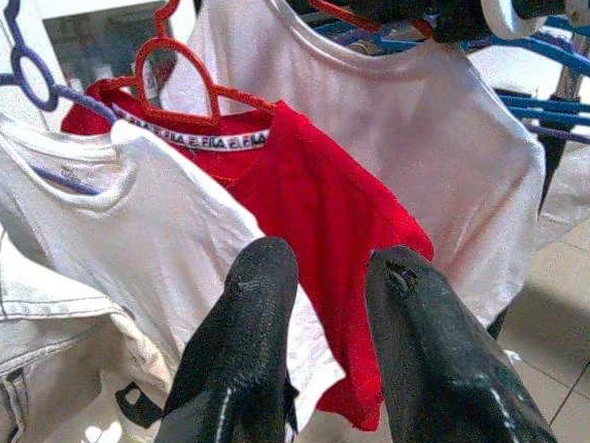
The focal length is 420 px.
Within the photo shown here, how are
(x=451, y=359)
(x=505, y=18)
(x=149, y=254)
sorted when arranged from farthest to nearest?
(x=149, y=254), (x=505, y=18), (x=451, y=359)

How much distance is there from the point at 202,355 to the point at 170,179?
0.719ft

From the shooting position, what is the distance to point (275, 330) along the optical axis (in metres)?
0.067

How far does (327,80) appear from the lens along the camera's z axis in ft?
1.186

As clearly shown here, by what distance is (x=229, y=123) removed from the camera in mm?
325

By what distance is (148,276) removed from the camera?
12.76 inches

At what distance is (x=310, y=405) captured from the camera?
31.9cm

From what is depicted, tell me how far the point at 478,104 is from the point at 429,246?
0.106m

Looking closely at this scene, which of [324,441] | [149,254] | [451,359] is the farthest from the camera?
[324,441]

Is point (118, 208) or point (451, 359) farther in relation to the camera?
point (118, 208)

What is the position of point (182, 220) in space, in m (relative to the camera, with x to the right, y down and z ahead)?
(-0.074, 0.000, 0.278)

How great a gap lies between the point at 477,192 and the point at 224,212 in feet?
0.630

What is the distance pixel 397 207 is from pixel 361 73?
0.425 feet

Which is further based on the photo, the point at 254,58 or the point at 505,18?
the point at 254,58

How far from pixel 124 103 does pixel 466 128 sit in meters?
0.281

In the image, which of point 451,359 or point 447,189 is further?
point 447,189

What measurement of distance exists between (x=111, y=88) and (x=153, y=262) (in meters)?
0.160

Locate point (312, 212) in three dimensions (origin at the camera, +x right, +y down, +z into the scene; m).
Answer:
(0.013, -0.006, 0.307)

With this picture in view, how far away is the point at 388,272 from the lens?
7.8cm

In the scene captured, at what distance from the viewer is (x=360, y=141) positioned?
365 mm

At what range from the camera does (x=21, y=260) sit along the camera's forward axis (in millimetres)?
252

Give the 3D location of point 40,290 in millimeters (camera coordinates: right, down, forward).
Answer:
(-149, 40, 243)

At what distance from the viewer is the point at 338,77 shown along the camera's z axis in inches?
13.99
